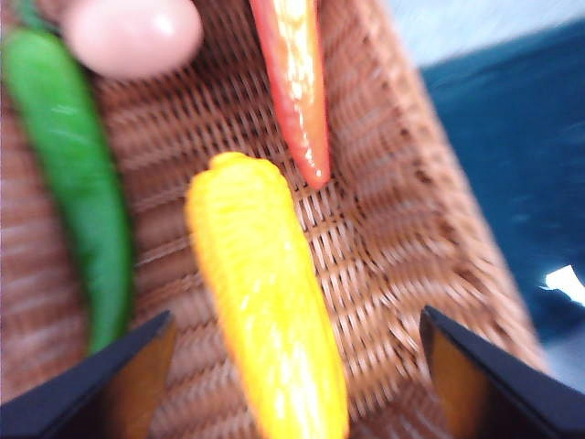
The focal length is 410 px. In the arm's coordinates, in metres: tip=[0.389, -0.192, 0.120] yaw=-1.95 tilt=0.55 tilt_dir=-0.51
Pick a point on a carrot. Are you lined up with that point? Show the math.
Carrot: at (292, 82)
Where the gripper would land: (294, 315)
Gap right in the picture ≈ 0.002 m
Gap up in the picture ≈ 0.104 m
Picture right, in the arm's axes = (cos(yaw), sin(yaw)) = (cos(-1.95), sin(-1.95)) = (-0.370, -0.929)
Picture up, in the arm's axes = (-sin(yaw), cos(yaw)) = (0.929, -0.370)
Move = gap right × picture right + gap up × picture up = 0.002 × (-0.370, -0.929) + 0.104 × (0.929, -0.370) = (0.096, -0.040) m
Goal = tip + move = (0.389, -0.192) + (0.096, -0.040) = (0.485, -0.232) m
Distance to move = √(0.096² + (-0.040)²) = 0.104 m
Lined up (within 0.02 m)? 0.104 ≥ 0.02, so no
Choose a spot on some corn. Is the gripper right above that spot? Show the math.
Corn: at (266, 301)
Where the gripper would land: (294, 315)
Gap right in the picture ≈ -0.011 m
Gap up in the picture ≈ 0.005 m
Picture right, in the arm's axes = (cos(yaw), sin(yaw)) = (cos(-1.95), sin(-1.95)) = (-0.370, -0.929)
Picture up, in the arm's axes = (-sin(yaw), cos(yaw)) = (0.929, -0.370)
Move = gap right × picture right + gap up × picture up = -0.011 × (-0.370, -0.929) + 0.005 × (0.929, -0.370) = (0.009, 0.008) m
Goal = tip + move = (0.389, -0.192) + (0.009, 0.008) = (0.398, -0.184) m
Distance to move = √(0.009² + 0.008²) = 0.012 m
Lined up (within 0.02 m)? 0.012 < 0.02, so yes
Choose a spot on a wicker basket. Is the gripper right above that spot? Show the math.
Wicker basket: at (393, 238)
Where the gripper would land: (294, 315)
Gap right in the picture ≈ 0.050 m
Gap up in the picture ≈ 0.034 m
Picture right, in the arm's axes = (cos(yaw), sin(yaw)) = (cos(-1.95), sin(-1.95)) = (-0.370, -0.929)
Picture up, in the arm's axes = (-sin(yaw), cos(yaw)) = (0.929, -0.370)
Move = gap right × picture right + gap up × picture up = 0.050 × (-0.370, -0.929) + 0.034 × (0.929, -0.370) = (0.013, -0.059) m
Goal = tip + move = (0.389, -0.192) + (0.013, -0.059) = (0.402, -0.251) m
Distance to move = √(0.013² + (-0.059)²) = 0.060 m
Lined up (within 0.02 m)? 0.060 ≥ 0.02, so no
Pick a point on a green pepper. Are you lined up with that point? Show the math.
Green pepper: at (77, 174)
Where the gripper would land: (294, 315)
Gap right in the picture ≈ -0.094 m
Gap up in the picture ≈ 0.061 m
Picture right, in the arm's axes = (cos(yaw), sin(yaw)) = (cos(-1.95), sin(-1.95)) = (-0.370, -0.929)
Picture up, in the arm's axes = (-sin(yaw), cos(yaw)) = (0.929, -0.370)
Move = gap right × picture right + gap up × picture up = -0.094 × (-0.370, -0.929) + 0.061 × (0.929, -0.370) = (0.091, 0.065) m
Goal = tip + move = (0.389, -0.192) + (0.091, 0.065) = (0.480, -0.127) m
Distance to move = √(0.091² + 0.065²) = 0.112 m
Lined up (within 0.02 m)? 0.112 ≥ 0.02, so no
